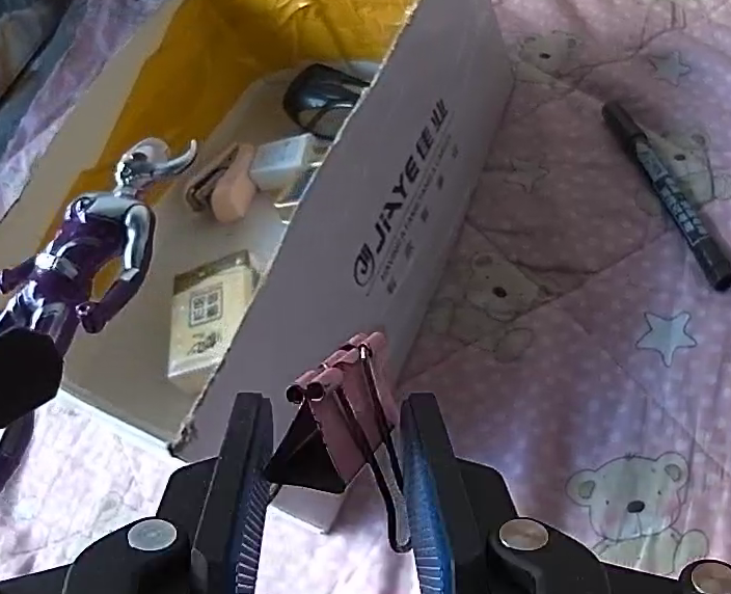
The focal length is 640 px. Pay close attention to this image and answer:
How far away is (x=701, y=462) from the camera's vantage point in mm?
240

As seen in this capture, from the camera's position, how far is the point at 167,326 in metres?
0.404

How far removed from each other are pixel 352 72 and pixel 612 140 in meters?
0.207

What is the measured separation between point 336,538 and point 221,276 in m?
0.168

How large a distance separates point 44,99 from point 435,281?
1.902 ft

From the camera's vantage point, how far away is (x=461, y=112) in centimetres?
32.7

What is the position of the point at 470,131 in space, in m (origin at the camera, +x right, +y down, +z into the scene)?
(0.059, -0.090, 0.341)

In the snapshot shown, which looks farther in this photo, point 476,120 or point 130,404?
point 130,404

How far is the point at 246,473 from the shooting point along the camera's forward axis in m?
0.097

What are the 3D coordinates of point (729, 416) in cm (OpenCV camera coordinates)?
(15.8, 5.4, 24.3)

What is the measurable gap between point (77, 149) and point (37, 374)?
29.5cm

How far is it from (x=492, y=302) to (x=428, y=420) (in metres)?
0.218

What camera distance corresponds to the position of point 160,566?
2.93 inches

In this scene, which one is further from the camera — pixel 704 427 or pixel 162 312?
pixel 162 312

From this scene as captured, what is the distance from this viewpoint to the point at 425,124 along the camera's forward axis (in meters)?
0.294

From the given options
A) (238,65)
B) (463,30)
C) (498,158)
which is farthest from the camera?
(238,65)

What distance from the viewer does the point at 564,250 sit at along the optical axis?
321 millimetres

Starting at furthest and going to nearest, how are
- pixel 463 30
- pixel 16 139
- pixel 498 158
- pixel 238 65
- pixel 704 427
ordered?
pixel 16 139
pixel 238 65
pixel 498 158
pixel 463 30
pixel 704 427

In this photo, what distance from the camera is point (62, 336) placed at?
143 mm

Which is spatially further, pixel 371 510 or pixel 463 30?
pixel 463 30

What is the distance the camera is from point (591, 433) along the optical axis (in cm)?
26.7

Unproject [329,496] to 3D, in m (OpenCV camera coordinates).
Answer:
(-0.016, 0.092, 0.283)

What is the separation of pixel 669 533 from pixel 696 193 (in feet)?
0.570
